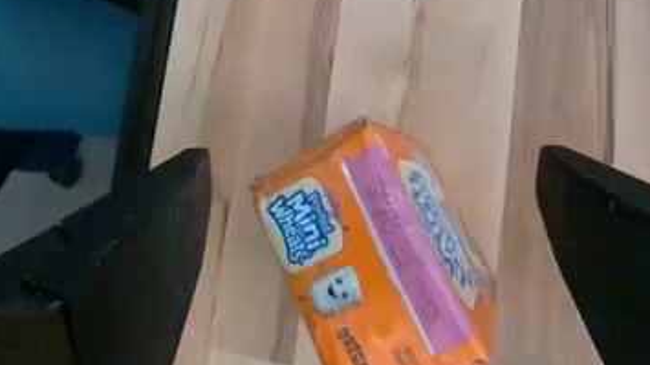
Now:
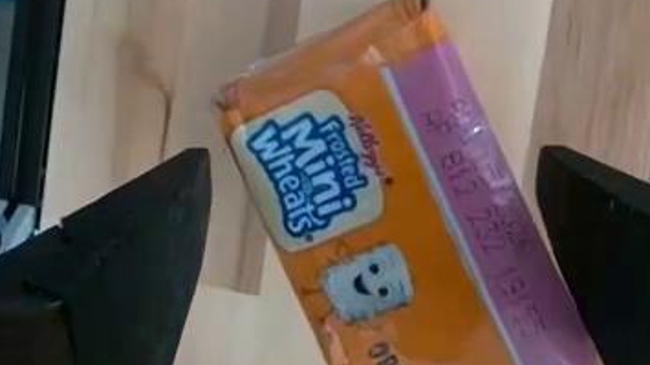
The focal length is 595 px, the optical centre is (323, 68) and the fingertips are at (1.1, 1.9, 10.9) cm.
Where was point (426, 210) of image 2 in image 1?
[367, 244]
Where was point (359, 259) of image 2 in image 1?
[330, 275]
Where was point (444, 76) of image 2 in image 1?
[373, 165]
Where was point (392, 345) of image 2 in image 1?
[351, 329]
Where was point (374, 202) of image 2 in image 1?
[338, 240]
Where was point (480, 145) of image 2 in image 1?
[398, 205]
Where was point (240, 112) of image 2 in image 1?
[264, 191]
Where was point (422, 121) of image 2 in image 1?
[363, 192]
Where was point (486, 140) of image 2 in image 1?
[402, 201]
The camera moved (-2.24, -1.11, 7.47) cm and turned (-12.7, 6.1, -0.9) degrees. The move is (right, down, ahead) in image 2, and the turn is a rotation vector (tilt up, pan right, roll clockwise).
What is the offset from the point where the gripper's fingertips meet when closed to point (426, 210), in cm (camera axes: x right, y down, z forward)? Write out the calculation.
In image 1: (367, 244)
Lens distortion: small
With the camera's turn undone = (367, 244) rotated by (12.7, -6.1, 0.9) degrees = (301, 107)
Parallax in x = 301 - 426 = -125 px
Pixels from centre = 301 - 323 = -22 px
Depth = (focal length · move right - pixels from centre · move ahead) / parallax = (595 · (-2.24) - (-22) · 7.47) / (-125) = (-1332.8 - (-164.34)) / (-125) = -1168.46 / (-125) = 9.3 cm
Right of the camera = (x - centre x) · depth / focal length = (426 - 323) · 9.3 / 595 = 1.6 cm
Down from the camera = (y - centre y) · depth / focal length = (210 - 68) · 9.3 / 595 = 2.2 cm
Offset = (right, down, depth) - fingertips = (1.6, 2.2, 9.3) - (1.1, 1.9, 10.9) = (0.5, 0.3, -1.6) cm
Would the fingertips close on that exact spot? yes
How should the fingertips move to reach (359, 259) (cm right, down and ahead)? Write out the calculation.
In image 1: (330, 275)
Lens distortion: small
With the camera's turn undone = (330, 275) rotated by (12.7, -6.1, 0.9) degrees = (265, 136)
Parallax in y = 136 - 259 = -123 px
Pixels from centre = 136 - 68 = 68 px
Depth = (focal length · move down - pixels from centre · move ahead) / parallax = (595 · (-1.11) - 68 · 7.47) / (-123) = (-660.45 - 507.96) / (-123) = -1168.41 / (-123) = 9.5 cm
Right of the camera = (x - centre x) · depth / focal length = (359 - 323) · 9.5 / 595 = 0.6 cm
Down from the camera = (y - centre y) · depth / focal length = (259 - 68) · 9.5 / 595 = 3.0 cm
Offset = (right, down, depth) - fingertips = (0.6, 3.0, 9.5) - (1.1, 1.9, 10.9) = (-0.5, 1.1, -1.4) cm
Would the fingertips close on that exact spot? yes
